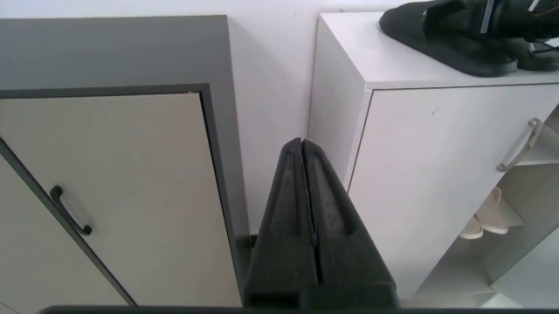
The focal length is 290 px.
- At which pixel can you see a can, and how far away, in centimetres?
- No can in view, so I can't say.
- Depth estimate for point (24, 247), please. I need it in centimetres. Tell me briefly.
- I'd estimate 44.3 centimeters.
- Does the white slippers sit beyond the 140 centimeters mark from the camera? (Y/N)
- N
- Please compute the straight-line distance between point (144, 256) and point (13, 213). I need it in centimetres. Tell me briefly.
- ~19.0 centimeters
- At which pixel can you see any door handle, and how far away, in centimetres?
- (527, 146), 36.9 centimeters
